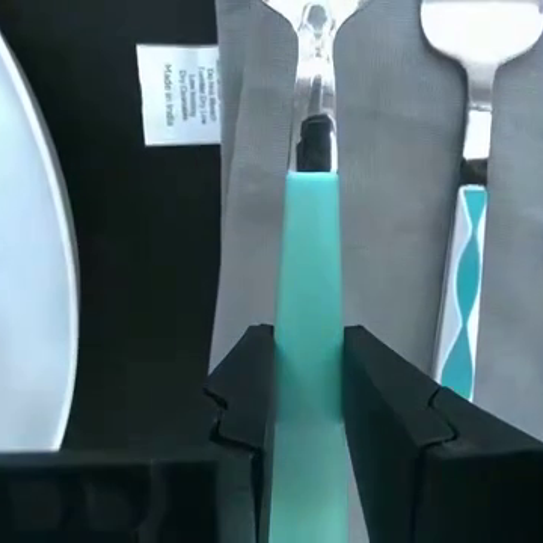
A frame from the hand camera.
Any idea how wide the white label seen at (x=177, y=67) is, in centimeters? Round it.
Probably around 2 cm.
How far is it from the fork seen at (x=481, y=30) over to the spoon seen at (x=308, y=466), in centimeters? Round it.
Looks like 11 cm.
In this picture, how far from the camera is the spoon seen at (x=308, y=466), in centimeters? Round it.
10 cm from the camera.
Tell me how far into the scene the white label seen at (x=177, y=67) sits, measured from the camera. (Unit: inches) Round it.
Around 5 in.
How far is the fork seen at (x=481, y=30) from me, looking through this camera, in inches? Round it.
Close to 5 in.
